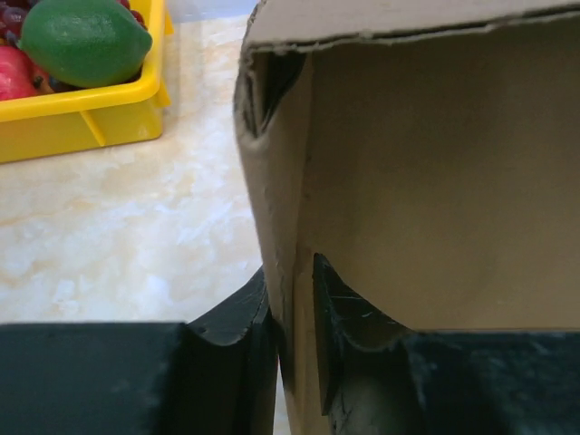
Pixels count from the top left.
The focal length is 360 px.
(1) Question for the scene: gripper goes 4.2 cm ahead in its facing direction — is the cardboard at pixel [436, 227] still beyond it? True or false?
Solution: False.
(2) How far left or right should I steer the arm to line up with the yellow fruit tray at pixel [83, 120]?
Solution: Approximately 17.7 cm left.
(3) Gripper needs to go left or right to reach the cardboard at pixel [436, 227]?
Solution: The answer is right.
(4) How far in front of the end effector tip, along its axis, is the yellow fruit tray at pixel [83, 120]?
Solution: About 16.6 cm along the axis.
